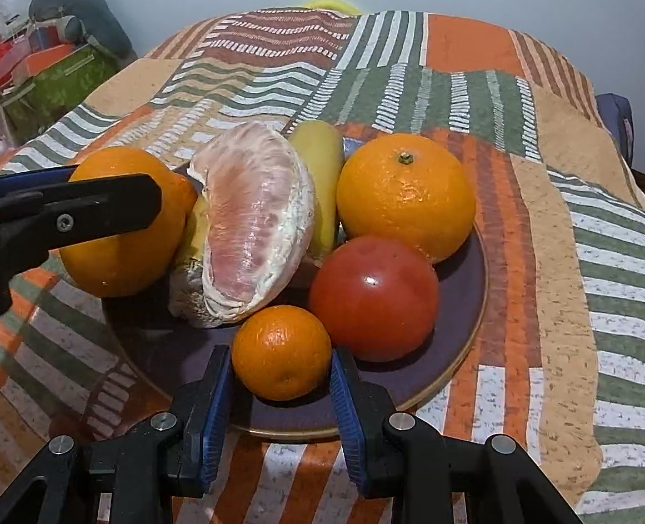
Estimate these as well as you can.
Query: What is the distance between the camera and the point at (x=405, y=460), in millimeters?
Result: Looks like 67 millimeters.
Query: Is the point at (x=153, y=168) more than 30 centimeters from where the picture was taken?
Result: no
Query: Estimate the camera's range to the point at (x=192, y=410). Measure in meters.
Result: 0.077 meters, roughly.
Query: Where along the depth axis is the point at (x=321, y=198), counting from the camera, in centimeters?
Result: Its depth is about 15.6 centimeters.
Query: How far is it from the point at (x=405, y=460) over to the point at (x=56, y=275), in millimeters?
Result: Close to 219 millimeters.
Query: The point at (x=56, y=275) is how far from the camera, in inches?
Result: 6.7 inches from the camera.
